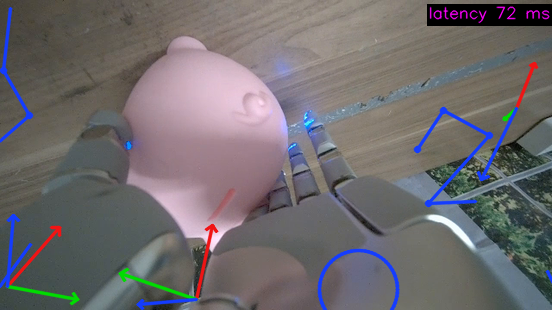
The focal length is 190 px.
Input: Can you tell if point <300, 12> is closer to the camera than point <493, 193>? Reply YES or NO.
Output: YES.
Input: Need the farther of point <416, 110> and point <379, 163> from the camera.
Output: Point <379, 163>.
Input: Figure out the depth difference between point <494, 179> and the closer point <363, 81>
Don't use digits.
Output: Eight inches.
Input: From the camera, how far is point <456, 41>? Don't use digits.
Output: Eight inches.
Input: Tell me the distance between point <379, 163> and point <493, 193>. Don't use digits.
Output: Eleven inches.
